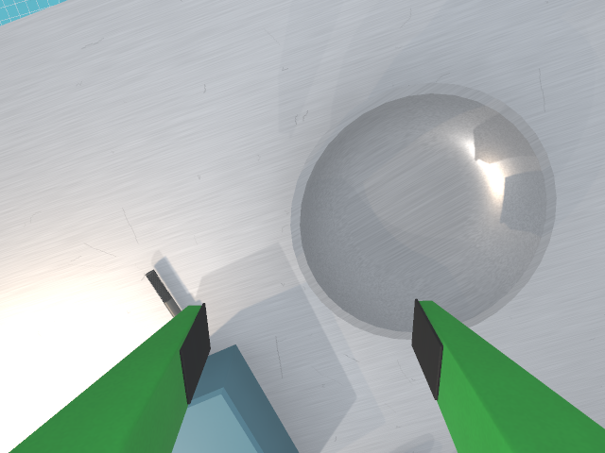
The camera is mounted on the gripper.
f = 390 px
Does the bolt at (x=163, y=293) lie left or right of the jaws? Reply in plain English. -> In this image, the bolt at (x=163, y=293) sits on the gripper's left.
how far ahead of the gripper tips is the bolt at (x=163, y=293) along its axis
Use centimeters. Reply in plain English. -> To be level with the bolt at (x=163, y=293), the gripper must still advance 3.2 cm.
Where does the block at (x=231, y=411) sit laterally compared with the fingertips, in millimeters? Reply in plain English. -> The left/right gap between the gripper fingers and the block at (x=231, y=411) measures 27 mm to the left.
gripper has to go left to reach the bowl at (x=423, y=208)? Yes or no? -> No.
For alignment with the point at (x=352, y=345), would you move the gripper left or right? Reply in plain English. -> The point at (x=352, y=345) lies to the gripper's right.
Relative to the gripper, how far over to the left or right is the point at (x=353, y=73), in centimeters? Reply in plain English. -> Centering the tool tip on the point at (x=353, y=73) calls for a sideways translation of 1.5 cm to the right.
